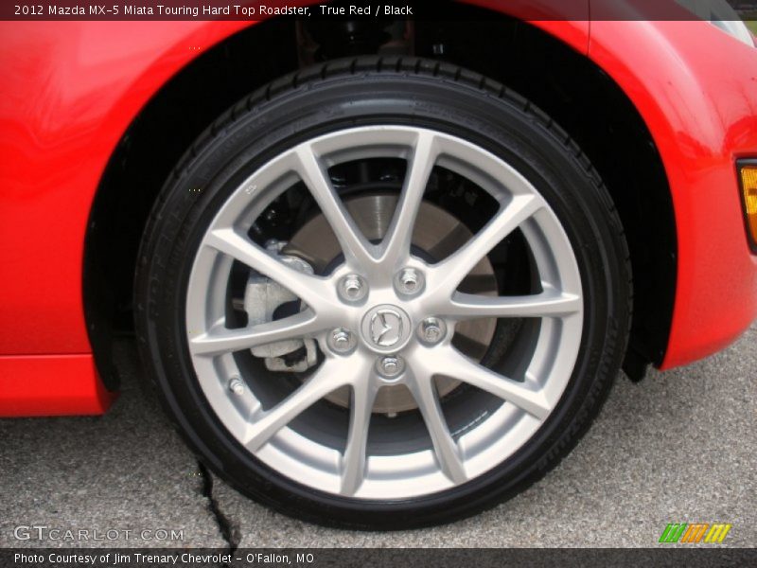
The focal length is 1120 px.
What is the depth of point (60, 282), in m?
1.323
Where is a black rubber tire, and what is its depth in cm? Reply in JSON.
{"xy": [366, 107], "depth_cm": 129.2}
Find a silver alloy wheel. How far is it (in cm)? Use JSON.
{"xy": [396, 308], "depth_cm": 136.6}
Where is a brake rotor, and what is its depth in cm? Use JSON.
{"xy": [433, 249], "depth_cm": 149.4}
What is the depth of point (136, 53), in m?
1.253
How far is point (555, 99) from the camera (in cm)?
146.8
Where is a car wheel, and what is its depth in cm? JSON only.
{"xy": [381, 292], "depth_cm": 136.6}
